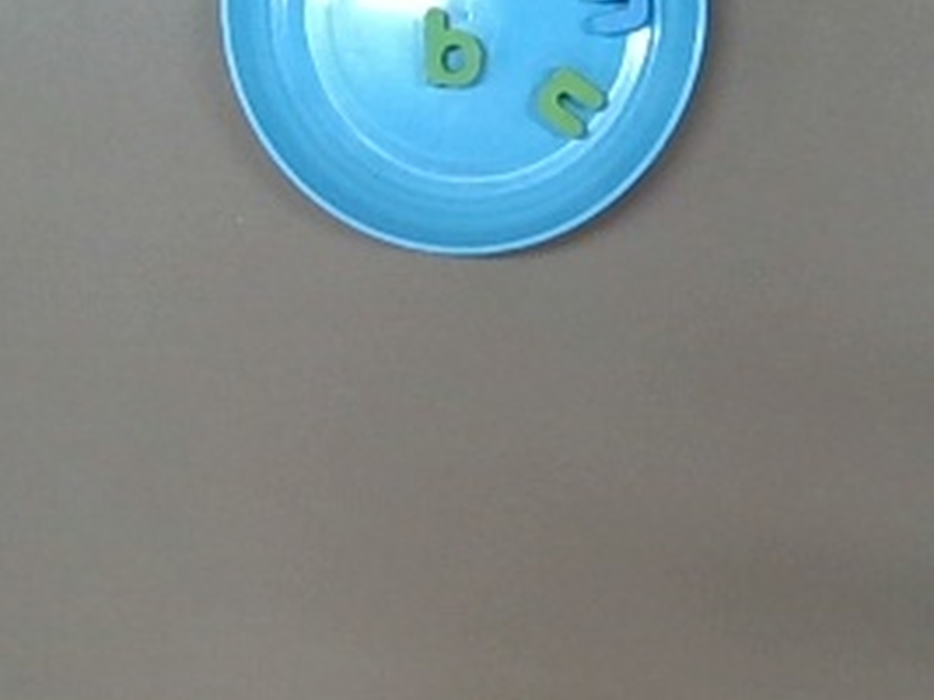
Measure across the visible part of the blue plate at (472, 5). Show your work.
Physical size: about 19.8 cm
Edge pixels: (222, 5), (704, 5)
Size in pixels = 704 - 222 = 482 px
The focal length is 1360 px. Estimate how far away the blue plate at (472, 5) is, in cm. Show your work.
Distance = focal length * physical size / size in pixels = 1360 * 19.8 / 482 = 55.9 cm
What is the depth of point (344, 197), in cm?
57.5
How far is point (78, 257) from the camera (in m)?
0.60
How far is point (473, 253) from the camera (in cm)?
57.2
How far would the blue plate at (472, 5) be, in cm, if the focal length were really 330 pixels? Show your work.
Distance = focal length * physical size / size in pixels = 330 * 19.8 / 482 = 13.6 cm
